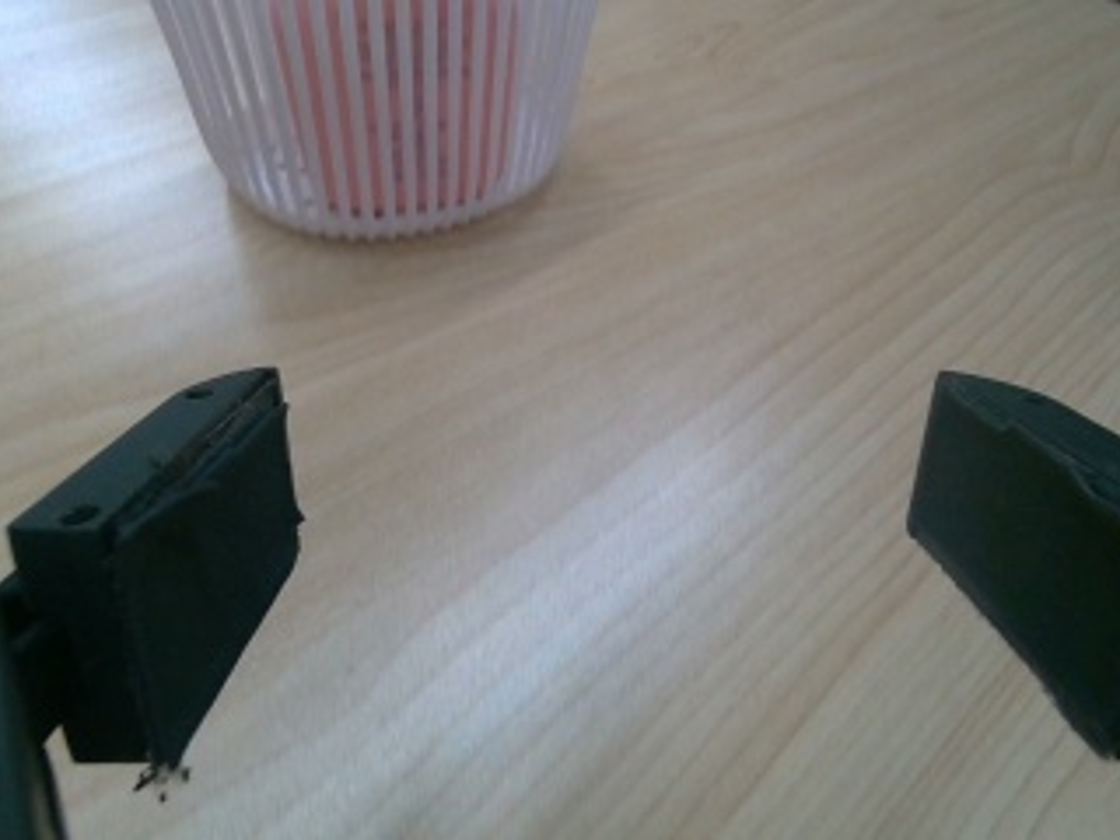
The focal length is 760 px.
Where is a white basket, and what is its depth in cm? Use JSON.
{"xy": [383, 106], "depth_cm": 21.1}
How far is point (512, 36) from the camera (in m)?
0.210
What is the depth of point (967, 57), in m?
0.375
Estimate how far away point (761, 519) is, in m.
0.203
